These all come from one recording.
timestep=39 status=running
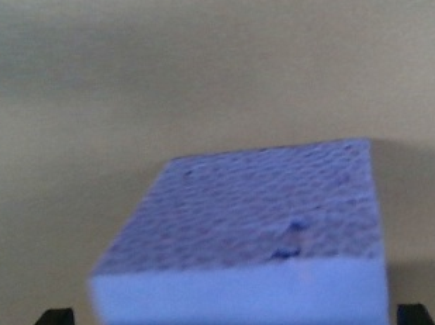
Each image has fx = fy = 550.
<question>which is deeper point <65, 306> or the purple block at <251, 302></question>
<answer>point <65, 306></answer>
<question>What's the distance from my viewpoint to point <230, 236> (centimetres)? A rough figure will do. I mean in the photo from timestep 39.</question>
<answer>12</answer>
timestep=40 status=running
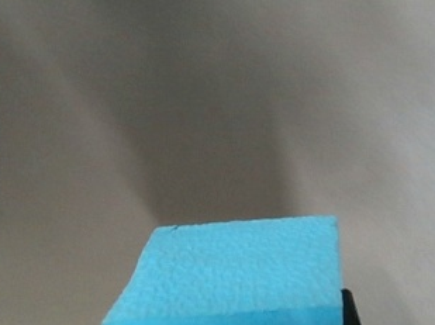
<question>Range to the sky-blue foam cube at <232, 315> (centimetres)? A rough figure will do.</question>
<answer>13</answer>
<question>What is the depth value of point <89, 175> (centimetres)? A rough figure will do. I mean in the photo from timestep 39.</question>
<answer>17</answer>
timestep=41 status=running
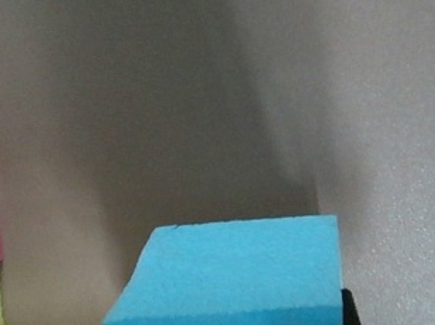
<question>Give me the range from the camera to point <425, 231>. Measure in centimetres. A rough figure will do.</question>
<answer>19</answer>
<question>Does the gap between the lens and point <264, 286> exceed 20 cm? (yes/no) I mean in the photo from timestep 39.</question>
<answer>no</answer>
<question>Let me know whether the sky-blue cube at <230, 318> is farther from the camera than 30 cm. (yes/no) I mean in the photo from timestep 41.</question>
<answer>no</answer>
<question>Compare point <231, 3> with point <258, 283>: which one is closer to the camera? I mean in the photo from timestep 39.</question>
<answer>point <258, 283></answer>
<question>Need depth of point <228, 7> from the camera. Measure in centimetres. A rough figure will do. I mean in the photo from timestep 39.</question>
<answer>14</answer>
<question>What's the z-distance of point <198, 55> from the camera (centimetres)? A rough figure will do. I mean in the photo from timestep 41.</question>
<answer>19</answer>
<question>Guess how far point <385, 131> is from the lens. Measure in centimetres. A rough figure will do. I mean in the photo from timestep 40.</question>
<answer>24</answer>
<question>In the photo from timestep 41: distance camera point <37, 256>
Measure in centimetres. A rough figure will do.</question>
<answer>21</answer>
